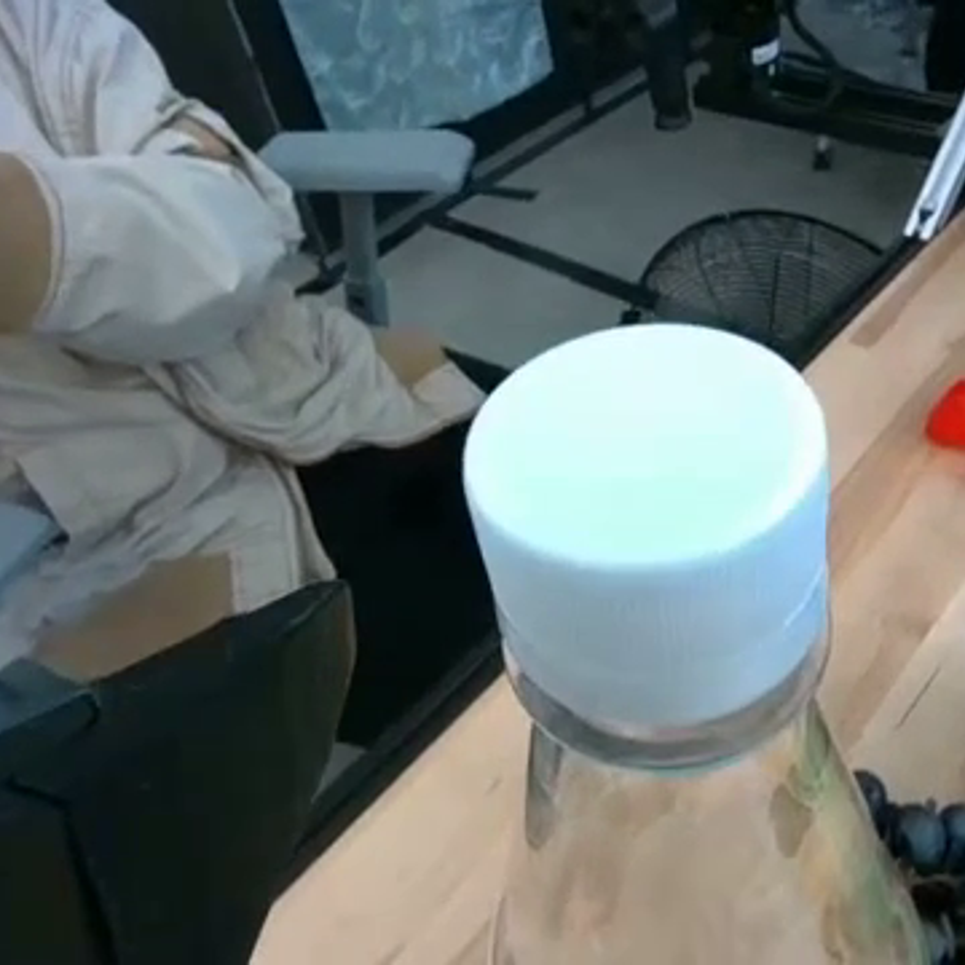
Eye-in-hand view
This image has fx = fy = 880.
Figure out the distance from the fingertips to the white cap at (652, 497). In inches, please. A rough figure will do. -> 2 inches
